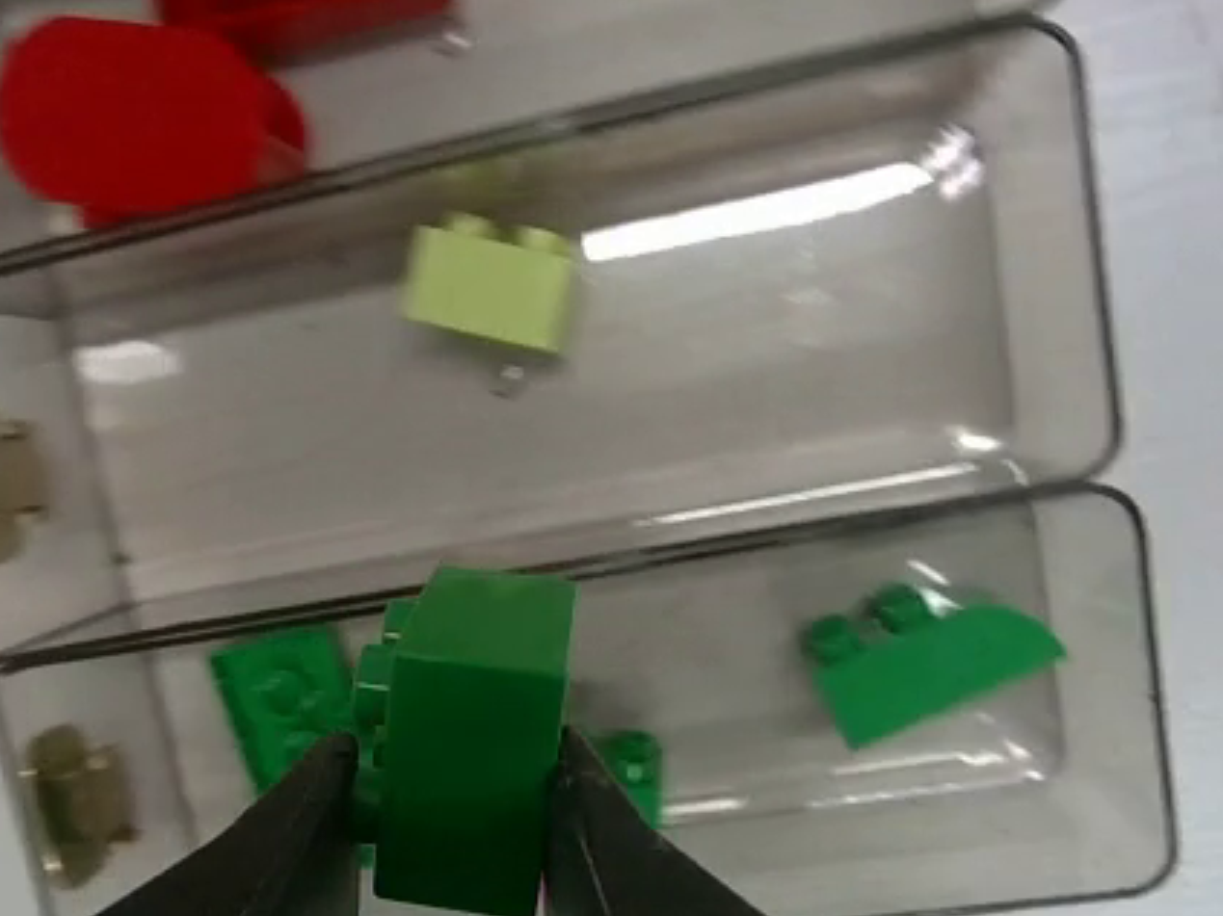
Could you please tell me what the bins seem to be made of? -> They seem to be made of clear plastic.
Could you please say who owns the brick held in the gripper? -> I can't tell from the photo.
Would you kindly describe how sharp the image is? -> Rather soft and blurry.
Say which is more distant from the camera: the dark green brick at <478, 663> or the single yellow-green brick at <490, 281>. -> single yellow-green brick
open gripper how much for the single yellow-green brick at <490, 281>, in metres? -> 0.020
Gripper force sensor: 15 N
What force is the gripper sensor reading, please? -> 15 N
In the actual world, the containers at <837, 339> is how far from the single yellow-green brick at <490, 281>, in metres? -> 0.081
